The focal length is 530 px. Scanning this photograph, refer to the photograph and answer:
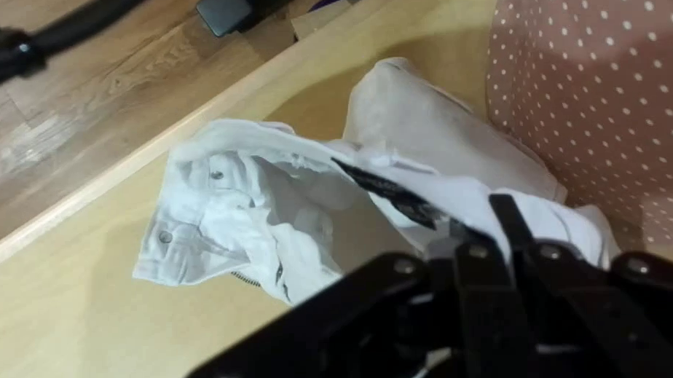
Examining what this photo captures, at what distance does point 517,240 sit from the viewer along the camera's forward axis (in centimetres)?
13.5

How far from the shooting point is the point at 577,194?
0.44 meters

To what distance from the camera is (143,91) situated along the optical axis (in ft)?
3.28

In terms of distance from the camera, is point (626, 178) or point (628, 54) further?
point (626, 178)

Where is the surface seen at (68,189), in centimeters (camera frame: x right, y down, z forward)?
(-46.3, 0.0, 98.3)

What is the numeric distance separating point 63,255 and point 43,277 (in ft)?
0.09

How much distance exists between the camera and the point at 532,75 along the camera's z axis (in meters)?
0.39

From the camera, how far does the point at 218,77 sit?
0.99 metres

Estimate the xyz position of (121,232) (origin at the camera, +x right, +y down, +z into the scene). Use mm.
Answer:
(-203, 42, 536)

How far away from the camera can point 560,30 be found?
326 mm

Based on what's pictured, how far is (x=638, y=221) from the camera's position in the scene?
16.04 inches

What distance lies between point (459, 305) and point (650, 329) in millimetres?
33

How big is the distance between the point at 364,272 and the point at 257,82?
457 millimetres

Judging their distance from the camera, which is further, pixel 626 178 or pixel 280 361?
pixel 626 178

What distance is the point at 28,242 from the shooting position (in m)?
0.54

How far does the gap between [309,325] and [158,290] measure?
0.46 meters
